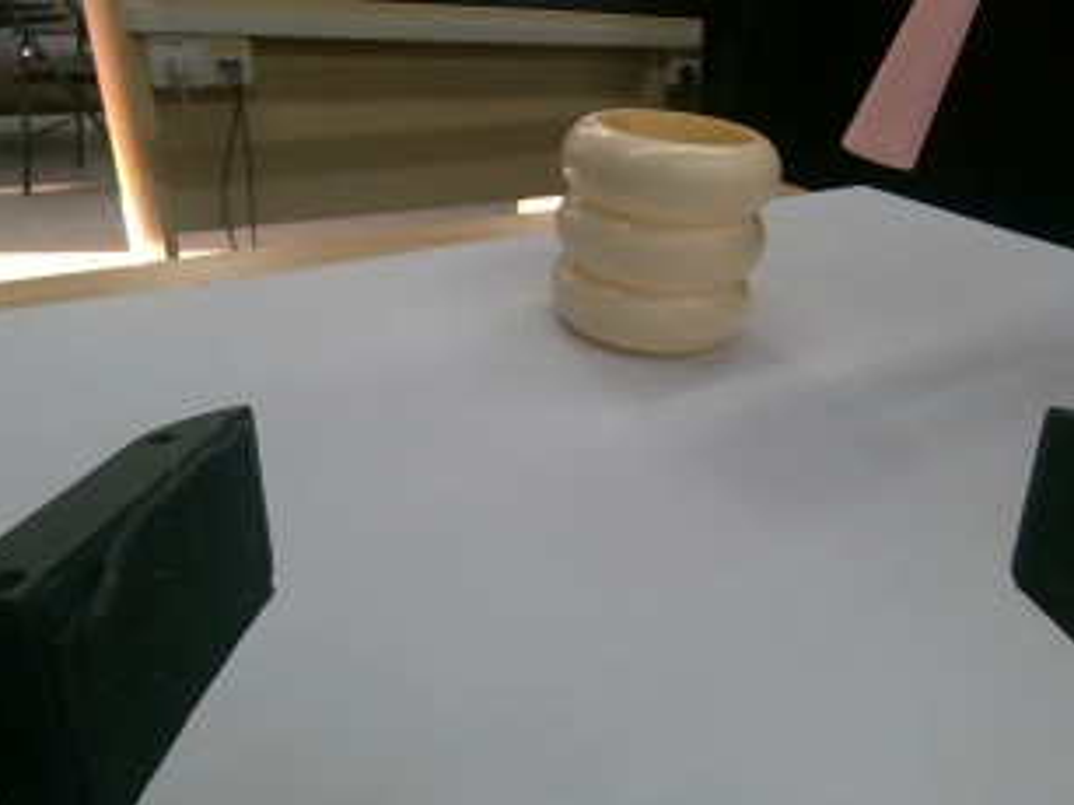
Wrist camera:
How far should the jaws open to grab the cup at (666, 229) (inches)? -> 3.8in.
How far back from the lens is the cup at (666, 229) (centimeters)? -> 34.0cm.
